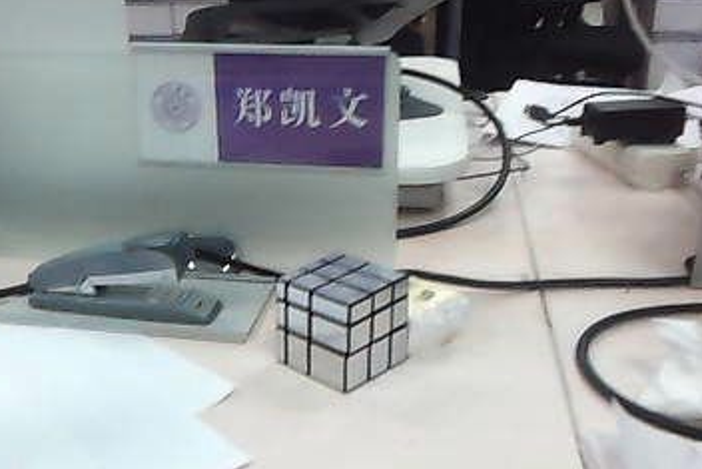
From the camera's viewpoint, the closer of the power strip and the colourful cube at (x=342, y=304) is the colourful cube.
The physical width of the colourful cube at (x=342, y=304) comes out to 7.8 cm.
